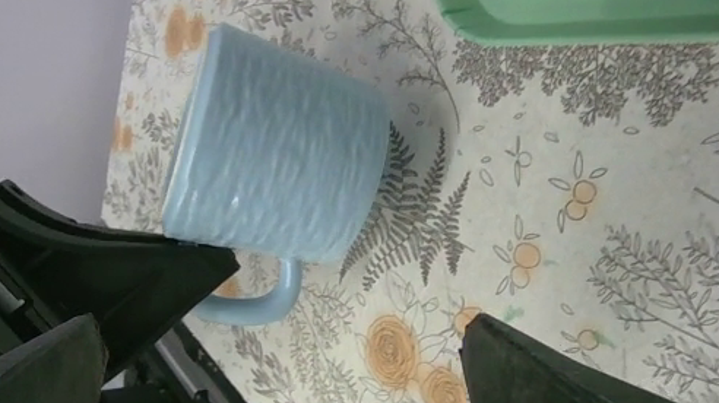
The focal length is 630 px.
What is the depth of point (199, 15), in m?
0.52
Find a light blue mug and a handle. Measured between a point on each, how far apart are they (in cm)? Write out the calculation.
Light blue mug: pixel (281, 139), depth: about 26.4 cm
Handle: pixel (225, 310), depth: about 33.1 cm
Offset across the image: about 8.3 cm
Depth offset = 33.1 - 26.4 = 6.7 cm
Total distance = sqrt(offset across the image^2 + depth offset^2) = sqrt(8.3^2 + 6.7^2) = 10.7 cm
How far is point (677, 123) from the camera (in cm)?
22.2
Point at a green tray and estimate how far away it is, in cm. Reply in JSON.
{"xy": [509, 3], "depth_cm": 27.4}
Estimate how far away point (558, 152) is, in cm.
26.0
